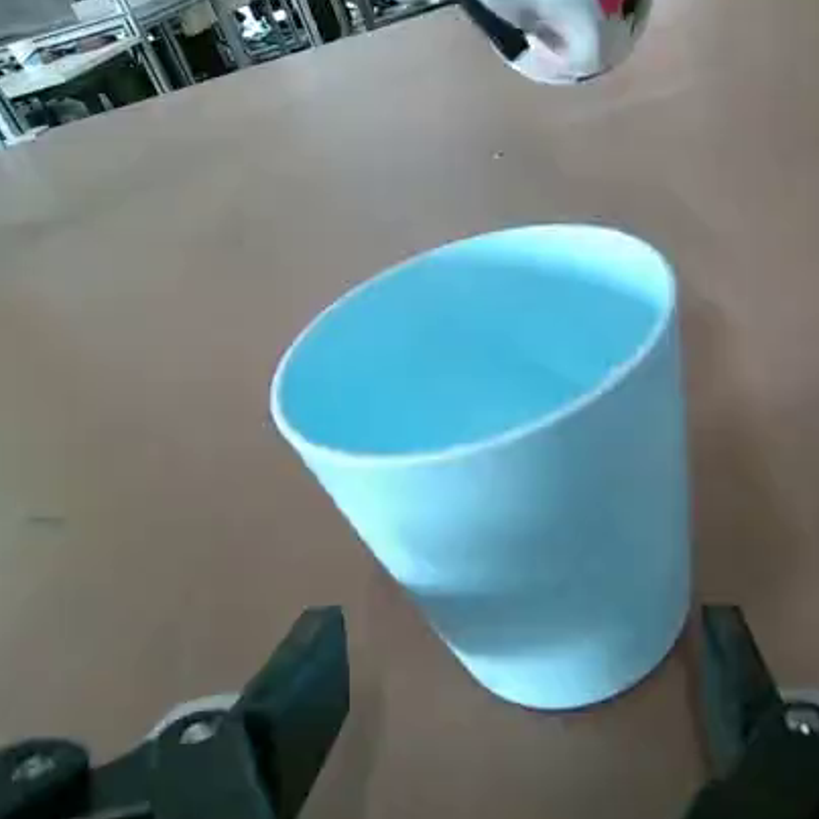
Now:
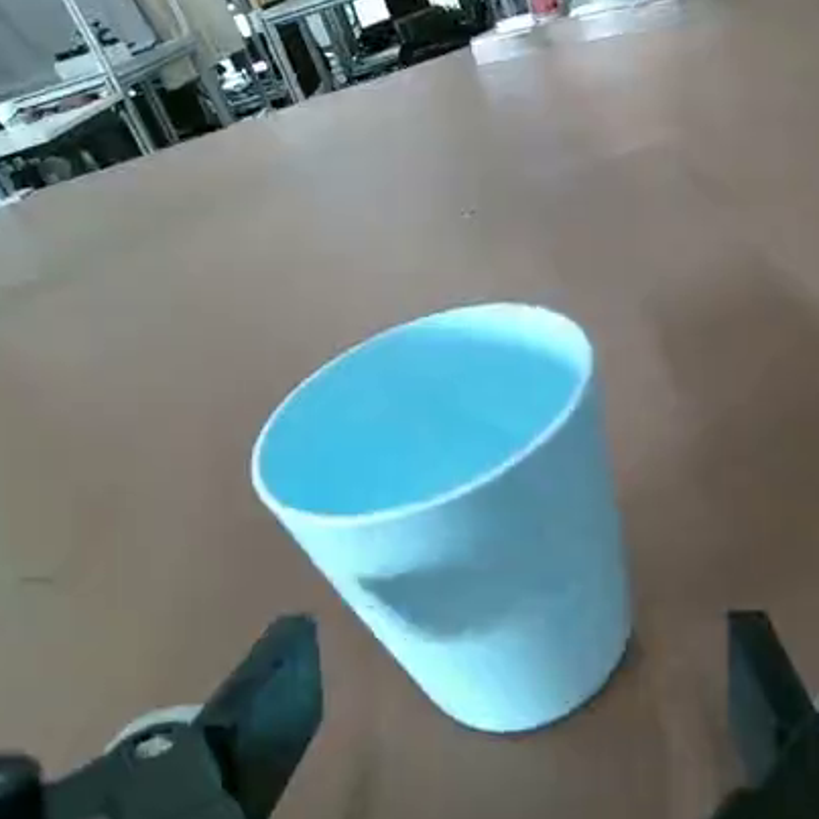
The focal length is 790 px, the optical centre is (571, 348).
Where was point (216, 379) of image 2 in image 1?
[232, 319]
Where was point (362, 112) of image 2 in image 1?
[382, 55]
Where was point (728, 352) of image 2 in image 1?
[788, 303]
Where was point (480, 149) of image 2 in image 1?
[510, 91]
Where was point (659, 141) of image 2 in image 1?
[702, 84]
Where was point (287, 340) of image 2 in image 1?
[307, 281]
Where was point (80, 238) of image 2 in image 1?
[94, 176]
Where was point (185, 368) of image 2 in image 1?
[200, 308]
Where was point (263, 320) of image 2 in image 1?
[281, 260]
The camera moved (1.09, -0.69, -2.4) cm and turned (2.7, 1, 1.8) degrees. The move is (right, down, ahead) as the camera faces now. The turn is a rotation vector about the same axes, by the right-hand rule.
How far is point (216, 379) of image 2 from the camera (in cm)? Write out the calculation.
Same point in image 1: (232, 319)
Lens distortion: small
With the camera's turn undone = (232, 319) rotated by (-2.7, -1, -1.8) degrees = (215, 367)
Disparity in y = 367 - 379 = -12 px
Pixels from centre = 367 - 348 = 19 px
Depth = (focal length · move down - pixels from centre · move ahead) / disparity = (790 · (-0.69) - 19 · (-2.4)) / (-12) = (-545.1 - (-45.6)) / (-12) = -499.5 / (-12) = 41.6 cm
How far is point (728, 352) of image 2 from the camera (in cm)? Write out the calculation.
Same point in image 1: (788, 303)
Lens distortion: small
With the camera's turn undone = (788, 303) rotated by (-2.7, -1, -1.8) degrees = (772, 334)
Disparity in x = 772 - 728 = 44 px
Pixels from centre = 772 - 571 = 201 px
Depth = (focal length · move right - pixels from centre · move ahead) / disparity = (790 · 1.09 - 201 · (-2.4)) / 44 = (861.1 - (-482.4)) / 44 = 1343.5 / 44 = 30.5 cm
